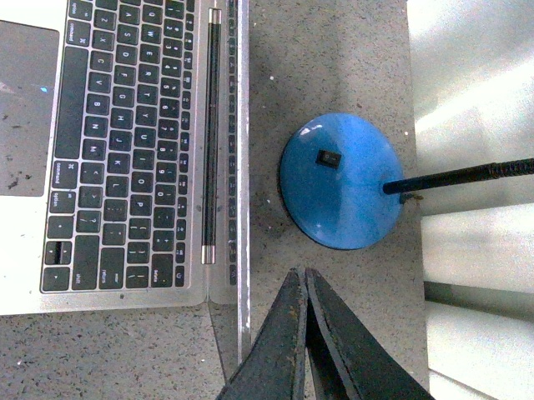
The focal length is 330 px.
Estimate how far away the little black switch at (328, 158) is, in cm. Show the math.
Real span: about 2.0 cm
Edge pixels: (318, 155), (339, 162)
Span in pixels = sqrt((339 - 318)^2 + (162 - 155)^2) = 22 px
Depth = focal length * real span / span in pixels = 330 * 2.0 / 22 = 30.0 cm
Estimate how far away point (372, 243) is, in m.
0.347
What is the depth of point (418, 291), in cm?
35.8
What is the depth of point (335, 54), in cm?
36.4
